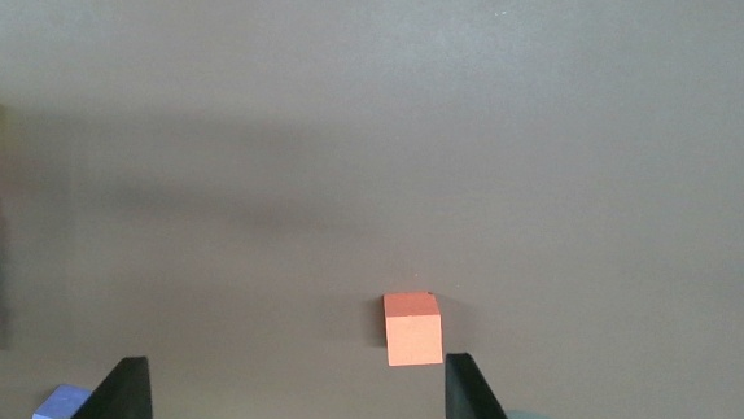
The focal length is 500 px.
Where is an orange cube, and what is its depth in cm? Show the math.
Pixel: (414, 318)
Opposite edges: (411, 294), (415, 363)
Span in pixels = √((415 - 411)² + (363 - 294)²) = 69 px
Real span ≈ 7.7 cm
Distance = focal length · real span / span in pixels = 500 · 7.7 / 69 = 55.8 cm
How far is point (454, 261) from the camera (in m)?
0.59
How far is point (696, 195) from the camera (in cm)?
55.8
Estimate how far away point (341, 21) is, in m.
0.54
